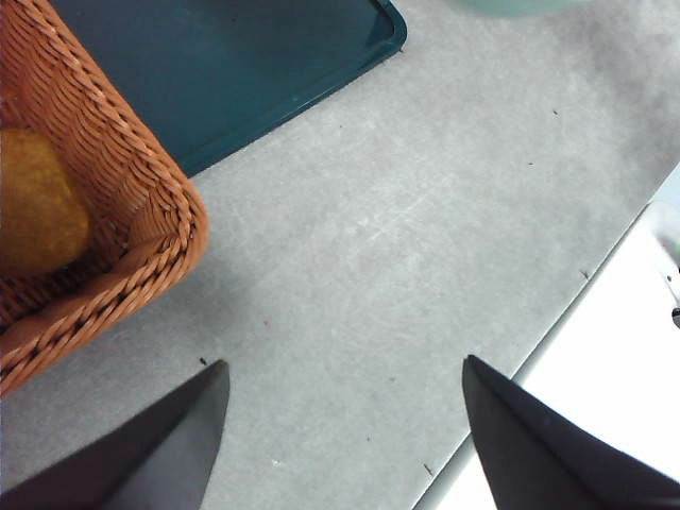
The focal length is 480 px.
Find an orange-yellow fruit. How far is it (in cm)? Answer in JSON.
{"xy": [32, 213], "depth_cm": 22.0}
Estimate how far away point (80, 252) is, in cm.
23.9
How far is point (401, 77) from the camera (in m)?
0.404
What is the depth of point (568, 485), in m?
0.074
